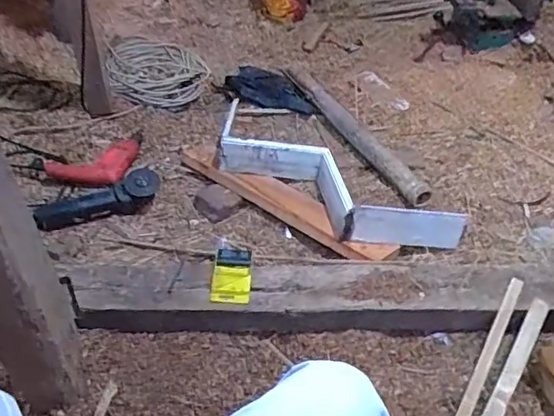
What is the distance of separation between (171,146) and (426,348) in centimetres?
82.4

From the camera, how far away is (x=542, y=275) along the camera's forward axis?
43.46 inches

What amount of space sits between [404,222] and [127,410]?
0.648m

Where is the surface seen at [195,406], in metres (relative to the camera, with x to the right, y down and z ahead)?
(-0.142, 0.342, 0.935)

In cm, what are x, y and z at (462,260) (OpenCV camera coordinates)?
(40.2, 11.4, 117.1)

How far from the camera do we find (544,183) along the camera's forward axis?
1.355 metres

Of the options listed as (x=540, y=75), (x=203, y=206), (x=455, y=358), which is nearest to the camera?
(x=455, y=358)

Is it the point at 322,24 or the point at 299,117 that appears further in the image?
the point at 322,24

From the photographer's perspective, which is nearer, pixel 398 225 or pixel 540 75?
pixel 398 225

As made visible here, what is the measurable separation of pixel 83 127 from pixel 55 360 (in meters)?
0.794

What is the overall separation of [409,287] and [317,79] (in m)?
0.838

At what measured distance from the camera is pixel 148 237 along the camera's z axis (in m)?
1.230

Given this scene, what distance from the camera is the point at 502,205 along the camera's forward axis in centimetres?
131.3

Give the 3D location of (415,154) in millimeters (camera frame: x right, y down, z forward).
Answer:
(368, -143, 1440)

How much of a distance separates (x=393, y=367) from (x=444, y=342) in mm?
125

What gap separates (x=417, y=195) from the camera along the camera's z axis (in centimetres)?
123.7

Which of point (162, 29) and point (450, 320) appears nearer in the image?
point (450, 320)

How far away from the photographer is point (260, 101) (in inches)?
63.92

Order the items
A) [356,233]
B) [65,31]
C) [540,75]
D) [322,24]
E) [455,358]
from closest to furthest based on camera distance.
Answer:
1. [455,358]
2. [356,233]
3. [540,75]
4. [65,31]
5. [322,24]

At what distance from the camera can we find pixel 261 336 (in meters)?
1.043

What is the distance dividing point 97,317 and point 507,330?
0.763m

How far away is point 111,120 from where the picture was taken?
1.466 metres

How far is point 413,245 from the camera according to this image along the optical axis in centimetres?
117.6
